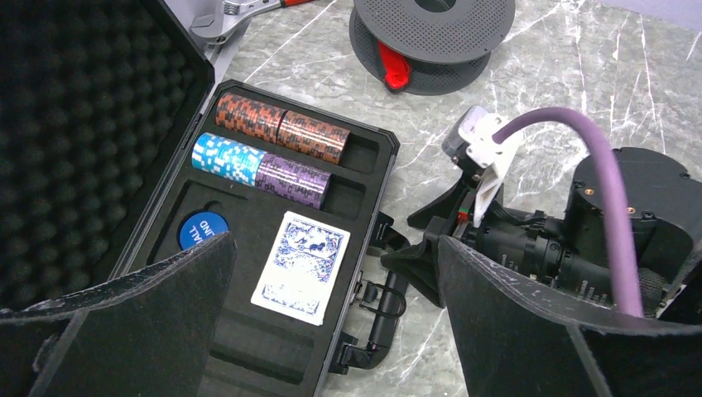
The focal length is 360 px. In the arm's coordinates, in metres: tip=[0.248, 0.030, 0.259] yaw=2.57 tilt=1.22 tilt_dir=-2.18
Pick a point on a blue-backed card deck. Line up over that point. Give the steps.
Blue-backed card deck: pixel (300, 269)
Going straight down, the gripper lands at: (323, 285)
Offset right in the image ≈ -0.021 m
Offset up in the image ≈ 0.014 m
Image right, in the arm's axes = (cos(yaw), sin(yaw)) = (cos(2.57), sin(2.57)) = (-0.841, 0.541)
Image up, in the arm's axes = (-sin(yaw), cos(yaw)) = (-0.541, -0.841)
Move = offset right * image right + offset up * image up = -0.021 * (-0.841, 0.541) + 0.014 * (-0.541, -0.841) = (0.010, -0.023) m
Target = tip + move = (0.248, 0.030) + (0.010, -0.023) = (0.258, 0.007) m
Length of the move = sqrt(0.010^2 + (-0.023)^2) = 0.025 m
Already lined up (within 0.02 m)? 0.025 >= 0.02, so no
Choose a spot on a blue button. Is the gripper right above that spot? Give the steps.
Blue button: pixel (205, 223)
Going straight down, the gripper lands at: (323, 285)
Offset right in the image ≈ -0.120 m
Offset up in the image ≈ 0.062 m
Image right, in the arm's axes = (cos(yaw), sin(yaw)) = (cos(2.57), sin(2.57)) = (-0.841, 0.541)
Image up, in the arm's axes = (-sin(yaw), cos(yaw)) = (-0.541, -0.841)
Move = offset right * image right + offset up * image up = -0.120 * (-0.841, 0.541) + 0.062 * (-0.541, -0.841) = (0.067, -0.117) m
Target = tip + move = (0.248, 0.030) + (0.067, -0.117) = (0.315, -0.087) m
Length of the move = sqrt(0.067^2 + (-0.117)^2) = 0.135 m
Lined up (within 0.02 m)? 0.135 >= 0.02, so no
